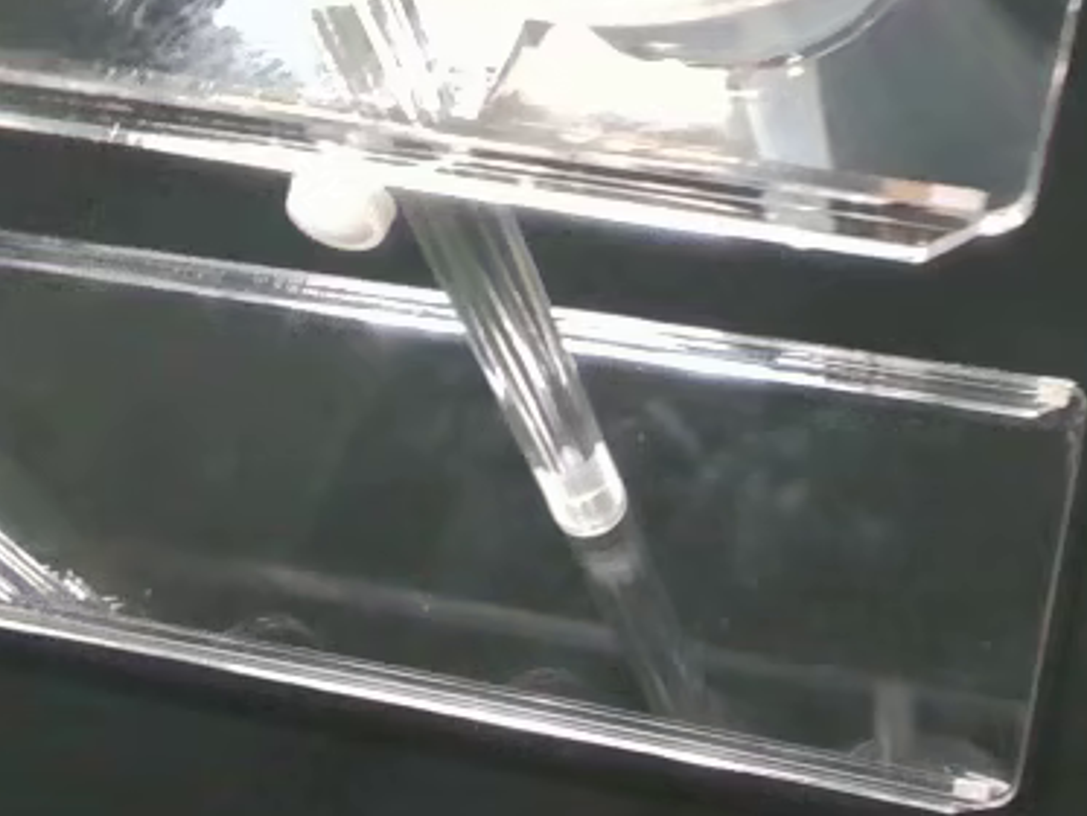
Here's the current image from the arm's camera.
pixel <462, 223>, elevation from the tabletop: 109 mm.
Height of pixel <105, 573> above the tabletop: 0 mm.
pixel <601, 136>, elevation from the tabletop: 176 mm.
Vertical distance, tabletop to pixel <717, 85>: 178 mm.
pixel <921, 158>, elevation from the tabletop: 177 mm.
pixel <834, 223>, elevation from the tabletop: 172 mm.
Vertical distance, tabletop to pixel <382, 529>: 0 mm.
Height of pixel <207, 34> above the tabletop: 176 mm.
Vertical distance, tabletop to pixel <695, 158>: 176 mm.
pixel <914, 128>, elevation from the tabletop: 177 mm.
